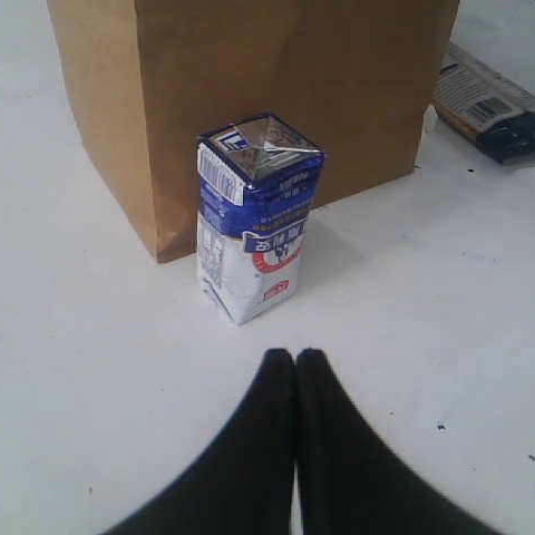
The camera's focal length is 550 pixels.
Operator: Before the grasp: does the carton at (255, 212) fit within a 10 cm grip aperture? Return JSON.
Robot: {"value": true}
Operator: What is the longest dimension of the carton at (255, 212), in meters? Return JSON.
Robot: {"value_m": 0.107}
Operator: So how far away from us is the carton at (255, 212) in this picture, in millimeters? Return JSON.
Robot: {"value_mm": 243}
